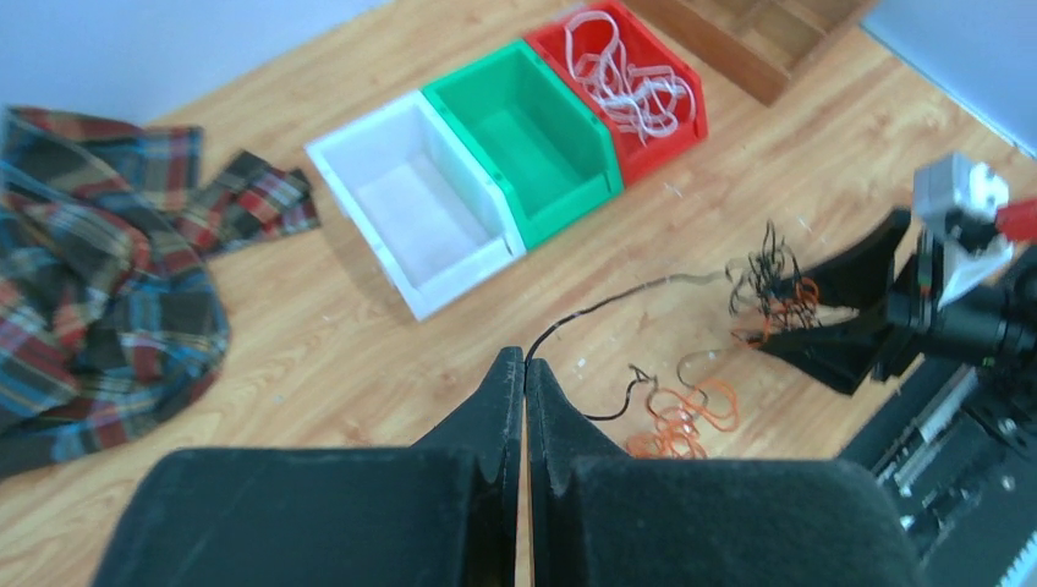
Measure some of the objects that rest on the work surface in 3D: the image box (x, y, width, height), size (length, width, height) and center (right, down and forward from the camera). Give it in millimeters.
white plastic bin: [307, 90, 219, 230], [181, 121, 77], [-92, -78, 501] mm

